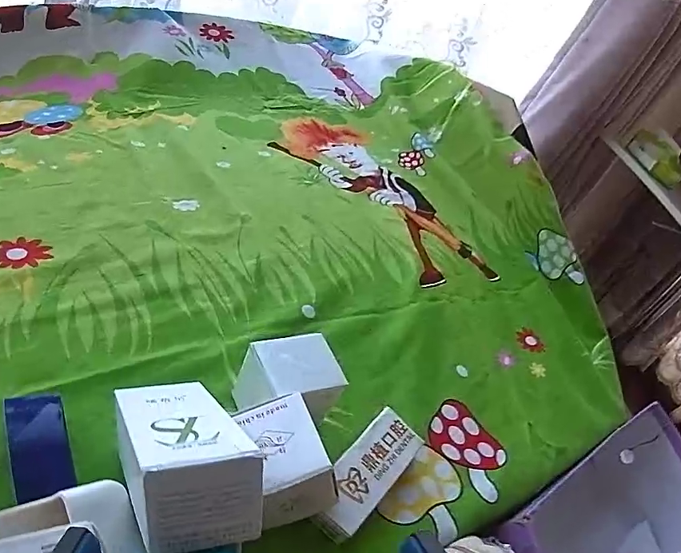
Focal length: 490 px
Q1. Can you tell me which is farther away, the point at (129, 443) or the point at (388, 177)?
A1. The point at (388, 177)

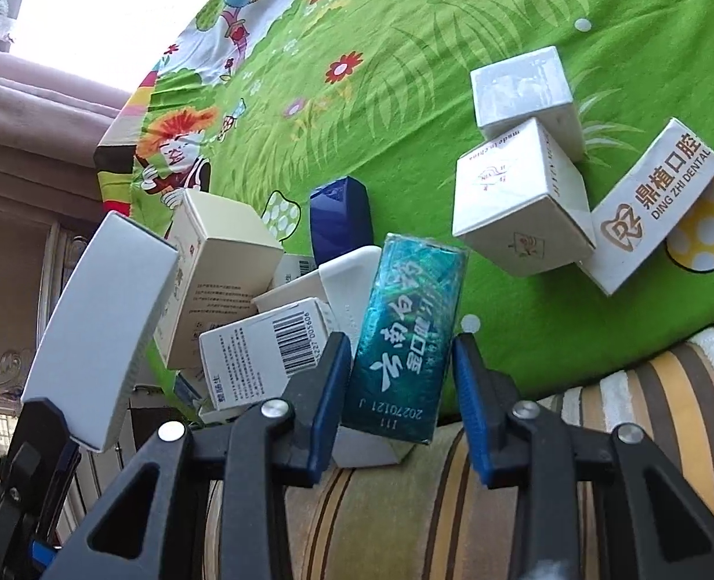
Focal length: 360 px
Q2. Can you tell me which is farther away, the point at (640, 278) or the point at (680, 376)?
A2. The point at (640, 278)

